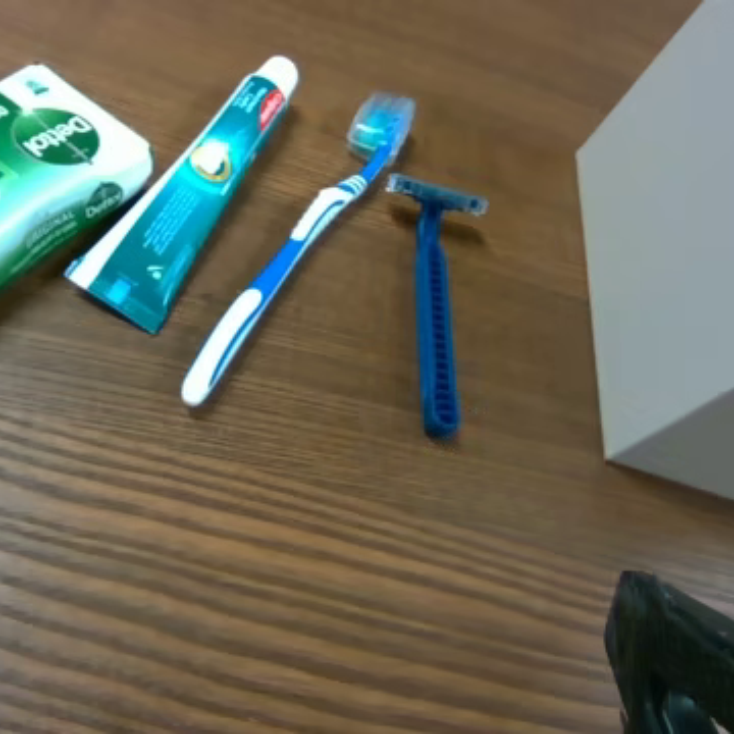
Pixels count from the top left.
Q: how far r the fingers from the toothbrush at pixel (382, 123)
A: 25.1cm
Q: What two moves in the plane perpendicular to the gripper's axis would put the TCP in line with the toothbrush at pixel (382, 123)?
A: right by 3.9cm, up by 4.0cm
